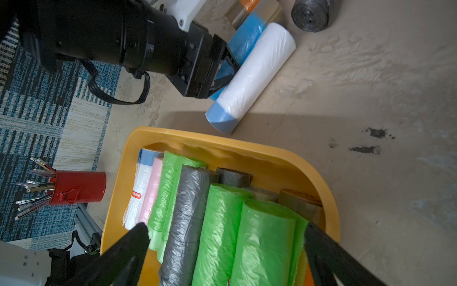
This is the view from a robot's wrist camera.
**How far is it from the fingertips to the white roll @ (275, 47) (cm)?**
20.5

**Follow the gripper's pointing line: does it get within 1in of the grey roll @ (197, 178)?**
no

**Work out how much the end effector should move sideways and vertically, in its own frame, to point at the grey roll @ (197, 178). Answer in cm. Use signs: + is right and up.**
[-3.2, -2.4]

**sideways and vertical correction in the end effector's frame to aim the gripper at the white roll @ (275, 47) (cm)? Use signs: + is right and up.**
[6.1, 9.8]

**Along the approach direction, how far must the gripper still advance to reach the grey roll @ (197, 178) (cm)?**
7.8

